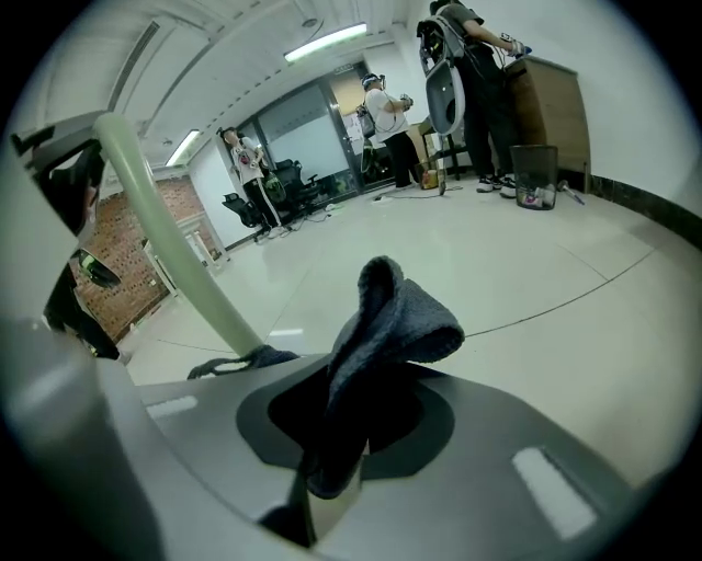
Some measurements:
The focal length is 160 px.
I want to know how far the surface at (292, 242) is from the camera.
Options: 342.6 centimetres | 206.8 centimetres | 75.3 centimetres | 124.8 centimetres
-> 124.8 centimetres
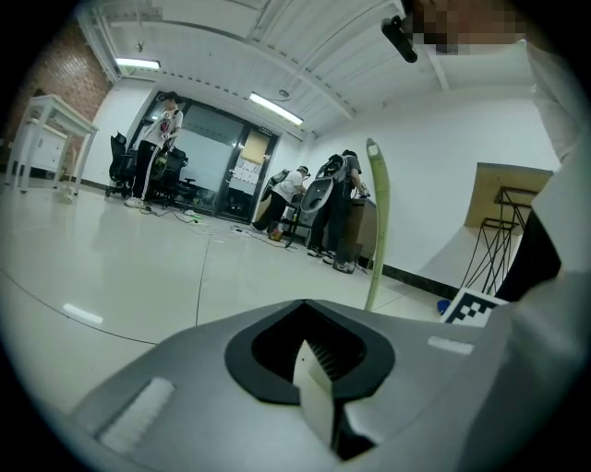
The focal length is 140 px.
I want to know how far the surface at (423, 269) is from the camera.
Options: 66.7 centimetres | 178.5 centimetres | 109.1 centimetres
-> 109.1 centimetres
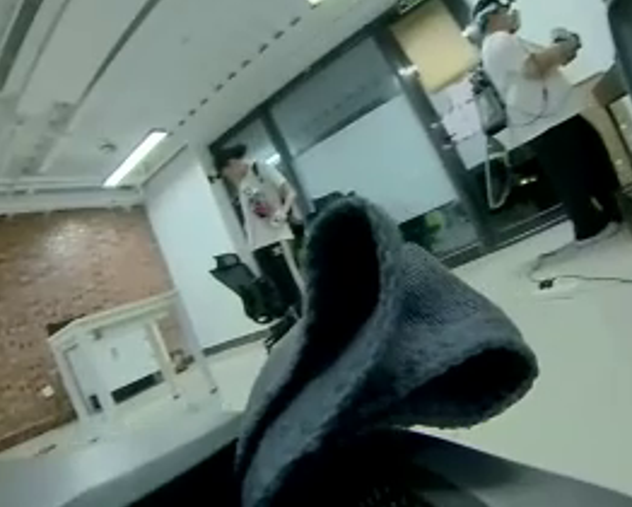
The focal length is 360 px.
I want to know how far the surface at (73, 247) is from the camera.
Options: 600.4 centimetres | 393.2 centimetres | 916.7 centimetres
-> 393.2 centimetres
